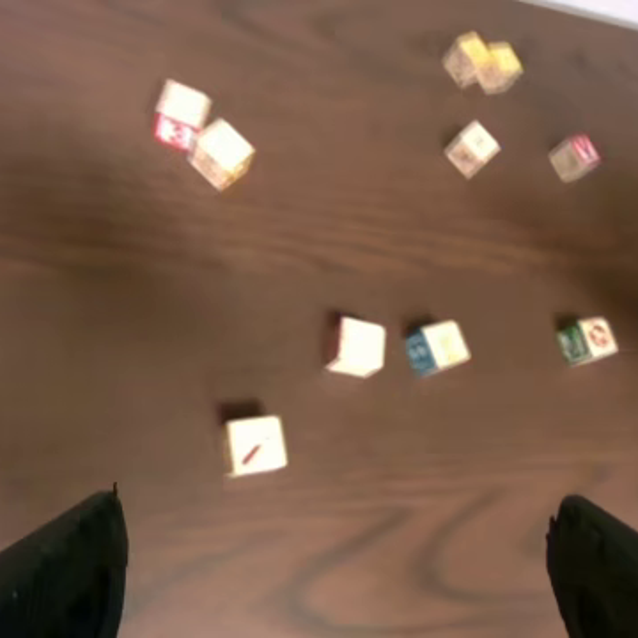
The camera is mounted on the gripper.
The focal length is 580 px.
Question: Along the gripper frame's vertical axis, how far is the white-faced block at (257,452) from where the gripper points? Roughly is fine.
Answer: down: 149 mm

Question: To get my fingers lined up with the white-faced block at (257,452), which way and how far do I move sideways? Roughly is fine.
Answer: left: 49 mm

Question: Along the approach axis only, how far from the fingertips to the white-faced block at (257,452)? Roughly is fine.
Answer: 202 mm

